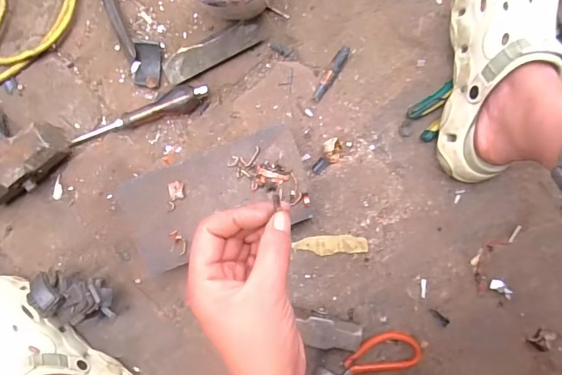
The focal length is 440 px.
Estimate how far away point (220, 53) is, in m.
0.55
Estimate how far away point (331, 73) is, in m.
0.56
